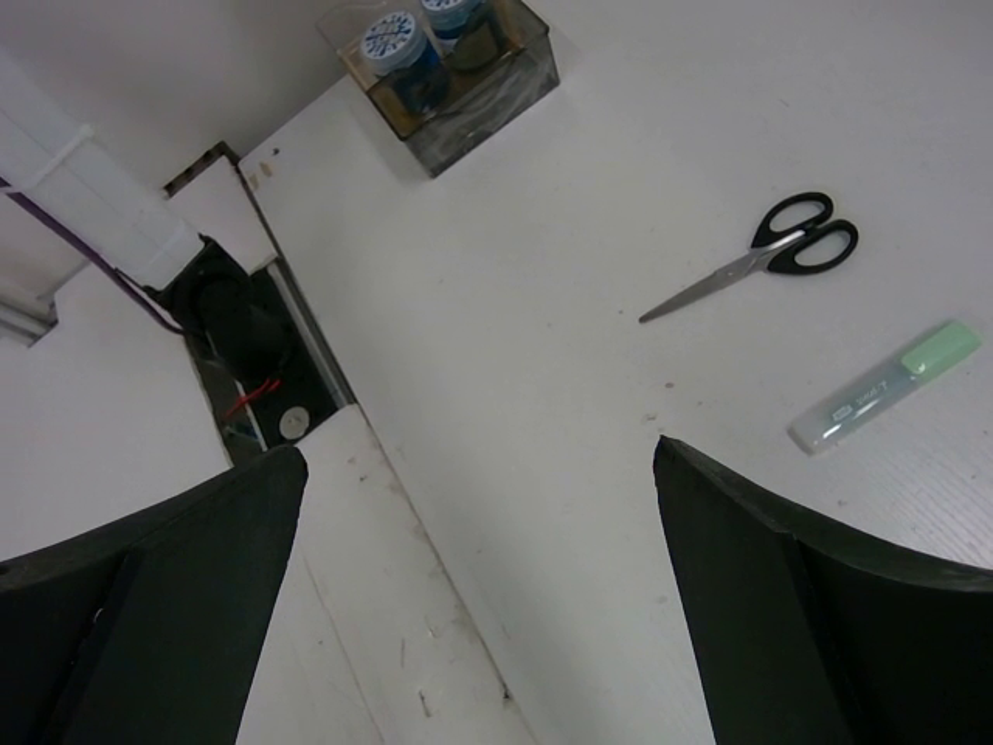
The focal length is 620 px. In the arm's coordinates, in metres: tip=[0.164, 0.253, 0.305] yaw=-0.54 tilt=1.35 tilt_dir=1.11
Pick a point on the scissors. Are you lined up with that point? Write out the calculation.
Scissors: pixel (773, 252)
Going straight down, the gripper lands at: (642, 591)
Error right in the picture ≈ 0.121 m
Error up in the picture ≈ 0.223 m
Picture right, in the arm's axes = (cos(yaw), sin(yaw)) = (cos(-0.54), sin(-0.54)) = (0.858, -0.514)
Picture up, in the arm's axes = (-sin(yaw), cos(yaw)) = (0.514, 0.858)
Move = error right · picture right + error up · picture up = 0.121 · (0.858, -0.514) + 0.223 · (0.514, 0.858) = (0.218, 0.129) m
New position = tip + move = (0.164, 0.253) + (0.218, 0.129) = (0.382, 0.382) m
Length of the move = √(0.218² + 0.129²) = 0.253 m
Lined up (within 0.02 m)? 0.253 ≥ 0.02, so no
